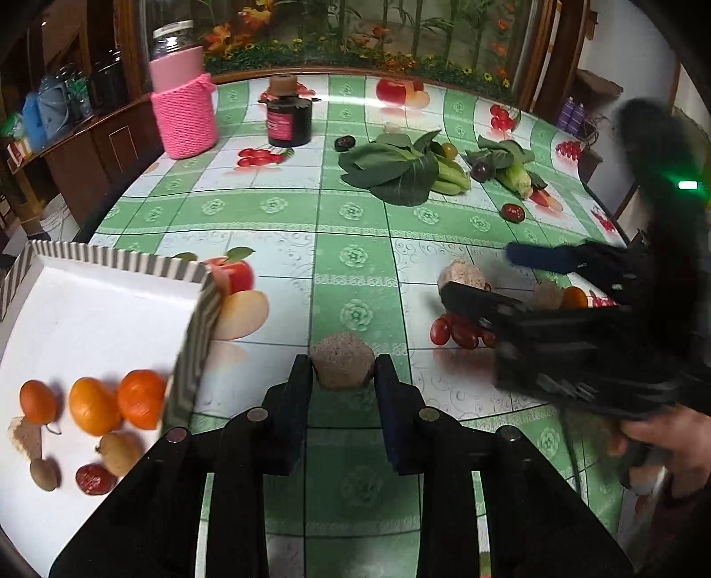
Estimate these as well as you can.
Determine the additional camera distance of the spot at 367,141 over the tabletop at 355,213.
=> 9.9 cm
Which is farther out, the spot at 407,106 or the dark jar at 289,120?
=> the spot at 407,106
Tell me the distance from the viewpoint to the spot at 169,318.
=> 15.0 cm
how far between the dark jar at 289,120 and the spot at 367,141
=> 11.0 cm
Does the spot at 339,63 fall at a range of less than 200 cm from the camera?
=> yep
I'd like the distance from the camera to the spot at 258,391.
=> 13.6 cm
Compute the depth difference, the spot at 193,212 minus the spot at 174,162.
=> -6.1 cm
